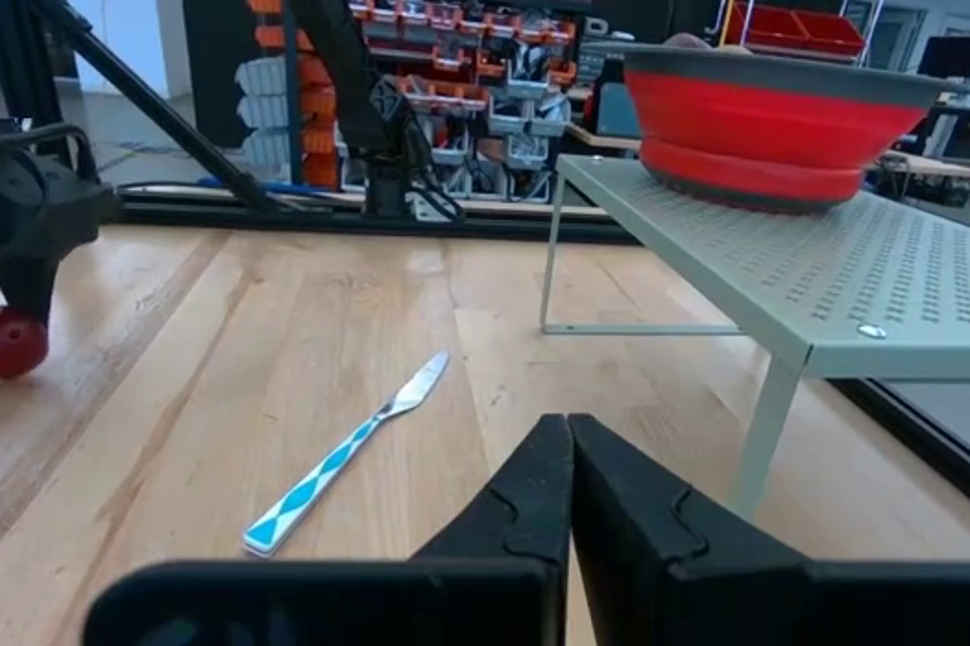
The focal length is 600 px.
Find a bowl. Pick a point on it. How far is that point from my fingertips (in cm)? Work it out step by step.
Where the fingertips would meet: pixel (563, 436), depth ≈ 10.9 cm
Bowl: pixel (767, 128), depth ≈ 31.8 cm
Forward = object depth - fingertip depth = 31.8 - 10.9 = 20.9 cm
Right of the fingertips ≈ 13.0 cm
Down from the fingertips ≈ -13.0 cm
Straight-line distance = √(forward² + right² + down²) = √(20.9² + 13.0² + (-13.0)²) = 27.8 cm
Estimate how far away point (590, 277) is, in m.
0.665
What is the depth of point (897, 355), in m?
0.194
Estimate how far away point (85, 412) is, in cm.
36.2
